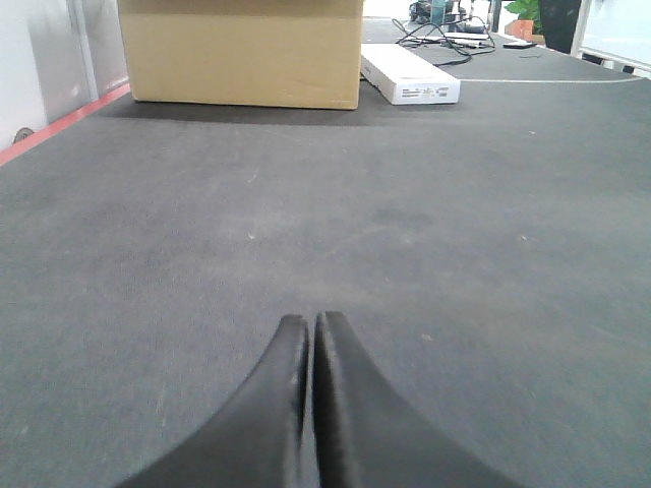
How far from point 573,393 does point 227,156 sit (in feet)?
1.839

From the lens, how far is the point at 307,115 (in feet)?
3.202

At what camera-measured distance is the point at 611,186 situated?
0.656 meters

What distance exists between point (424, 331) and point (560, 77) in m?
1.218

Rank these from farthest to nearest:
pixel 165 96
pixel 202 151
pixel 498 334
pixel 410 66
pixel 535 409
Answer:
1. pixel 410 66
2. pixel 165 96
3. pixel 202 151
4. pixel 498 334
5. pixel 535 409

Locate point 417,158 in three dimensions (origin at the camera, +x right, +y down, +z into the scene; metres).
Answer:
(0.155, -0.096, 0.754)

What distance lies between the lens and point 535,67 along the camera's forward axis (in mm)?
1509

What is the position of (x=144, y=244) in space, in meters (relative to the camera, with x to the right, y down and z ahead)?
(-0.169, 0.023, 0.505)

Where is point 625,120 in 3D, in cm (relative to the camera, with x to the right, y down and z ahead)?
(59.0, -19.3, 96.4)

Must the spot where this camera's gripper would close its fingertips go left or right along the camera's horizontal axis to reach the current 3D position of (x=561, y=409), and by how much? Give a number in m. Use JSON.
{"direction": "right", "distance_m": 0.155}

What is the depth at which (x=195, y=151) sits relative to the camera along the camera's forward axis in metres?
0.769

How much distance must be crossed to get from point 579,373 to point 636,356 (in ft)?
0.170

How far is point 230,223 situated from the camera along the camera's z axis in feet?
1.800

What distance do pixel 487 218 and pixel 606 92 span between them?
2.769 feet

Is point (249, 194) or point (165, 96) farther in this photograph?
point (165, 96)

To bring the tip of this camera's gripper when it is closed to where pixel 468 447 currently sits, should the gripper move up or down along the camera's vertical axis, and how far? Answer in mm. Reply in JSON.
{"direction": "down", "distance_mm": 100}

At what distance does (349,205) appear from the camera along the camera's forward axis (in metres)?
0.595

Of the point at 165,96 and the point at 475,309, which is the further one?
the point at 165,96

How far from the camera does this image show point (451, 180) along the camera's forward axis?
0.670 meters

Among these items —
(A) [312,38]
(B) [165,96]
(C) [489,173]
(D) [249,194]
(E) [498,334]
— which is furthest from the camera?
(B) [165,96]

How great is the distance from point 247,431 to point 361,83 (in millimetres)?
1254

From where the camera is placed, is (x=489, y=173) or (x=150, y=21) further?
(x=150, y=21)

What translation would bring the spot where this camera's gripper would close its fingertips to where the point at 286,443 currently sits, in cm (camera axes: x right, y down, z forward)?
(-0.4, 0.0, -5.2)

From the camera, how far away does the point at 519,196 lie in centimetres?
62.1

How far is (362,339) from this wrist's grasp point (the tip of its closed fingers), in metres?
0.266

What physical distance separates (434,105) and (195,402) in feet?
2.903

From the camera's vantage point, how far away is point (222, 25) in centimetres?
95.4
